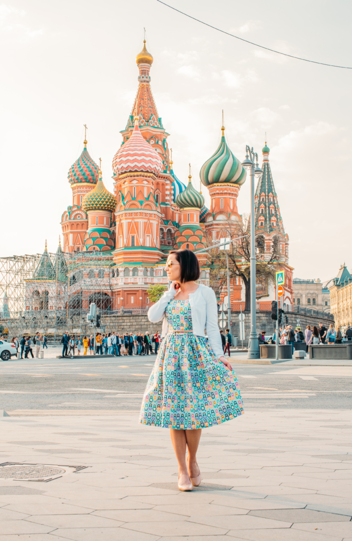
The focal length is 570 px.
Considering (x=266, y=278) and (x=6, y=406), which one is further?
(x=266, y=278)

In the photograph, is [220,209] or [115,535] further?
[220,209]

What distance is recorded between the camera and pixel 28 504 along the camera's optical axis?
336cm

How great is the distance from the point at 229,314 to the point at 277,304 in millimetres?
16869

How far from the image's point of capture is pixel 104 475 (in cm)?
410

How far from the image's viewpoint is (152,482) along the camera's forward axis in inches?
155

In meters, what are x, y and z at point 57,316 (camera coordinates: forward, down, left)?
(54.06, 4.38, 11.30)

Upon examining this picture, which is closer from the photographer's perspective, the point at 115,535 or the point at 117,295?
the point at 115,535

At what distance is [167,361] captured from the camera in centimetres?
414

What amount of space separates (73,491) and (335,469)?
1.97 metres

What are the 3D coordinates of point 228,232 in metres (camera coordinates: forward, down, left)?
(60.28, -3.99, -5.61)

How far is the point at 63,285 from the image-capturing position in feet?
197

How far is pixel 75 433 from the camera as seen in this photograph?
6203mm

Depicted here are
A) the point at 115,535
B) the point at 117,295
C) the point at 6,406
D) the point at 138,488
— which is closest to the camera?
the point at 115,535

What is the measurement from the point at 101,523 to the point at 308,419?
4816 millimetres

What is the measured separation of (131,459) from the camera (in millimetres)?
4711

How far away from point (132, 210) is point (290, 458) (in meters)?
59.4

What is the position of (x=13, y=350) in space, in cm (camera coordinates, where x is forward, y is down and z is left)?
(3203, 451, 916)

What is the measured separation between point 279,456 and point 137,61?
76101 mm

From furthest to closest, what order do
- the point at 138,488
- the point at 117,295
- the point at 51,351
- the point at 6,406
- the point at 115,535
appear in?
the point at 117,295, the point at 51,351, the point at 6,406, the point at 138,488, the point at 115,535

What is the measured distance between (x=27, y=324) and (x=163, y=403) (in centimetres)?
5124

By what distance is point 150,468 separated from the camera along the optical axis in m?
4.38

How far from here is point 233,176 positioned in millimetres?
72188
